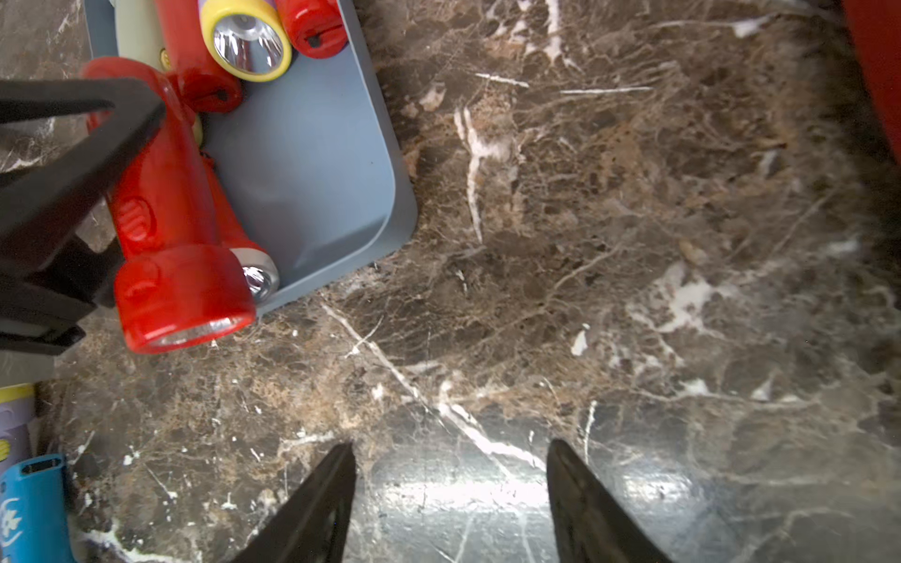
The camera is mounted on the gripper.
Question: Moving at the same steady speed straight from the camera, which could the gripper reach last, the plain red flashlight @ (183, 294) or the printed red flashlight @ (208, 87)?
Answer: The printed red flashlight.

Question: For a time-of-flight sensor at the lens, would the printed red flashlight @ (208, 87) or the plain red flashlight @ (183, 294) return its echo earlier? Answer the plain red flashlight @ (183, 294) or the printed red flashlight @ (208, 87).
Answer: The plain red flashlight.

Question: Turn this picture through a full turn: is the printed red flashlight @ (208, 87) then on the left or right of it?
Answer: Left.

